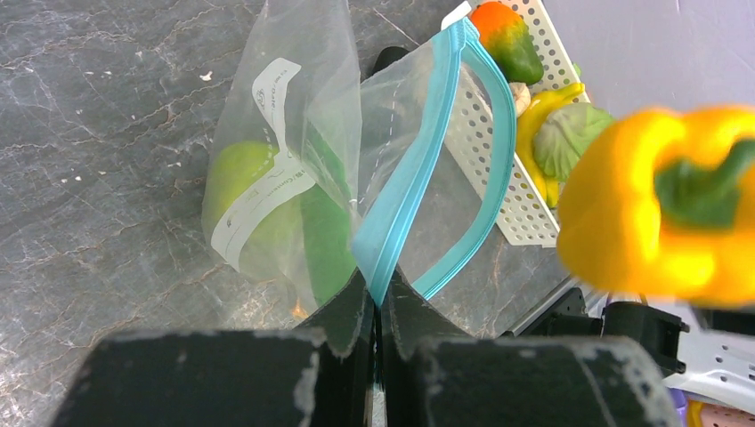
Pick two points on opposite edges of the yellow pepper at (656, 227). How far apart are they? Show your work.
Real size ≈ 6.3 cm
Endpoints: (656, 109), (656, 296)
Size in pixels = 296 − 109 = 187 px
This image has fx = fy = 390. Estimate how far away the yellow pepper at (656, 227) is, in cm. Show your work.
Distance = focal length × real size ÷ size in pixels = 390 × 6.3 ÷ 187 = 13.1 cm
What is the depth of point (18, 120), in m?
0.234
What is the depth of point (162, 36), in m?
0.288
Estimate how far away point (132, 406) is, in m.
0.030
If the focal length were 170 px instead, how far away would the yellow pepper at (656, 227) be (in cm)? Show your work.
Distance = focal length × real size ÷ size in pixels = 170 × 6.3 ÷ 187 = 5.7 cm
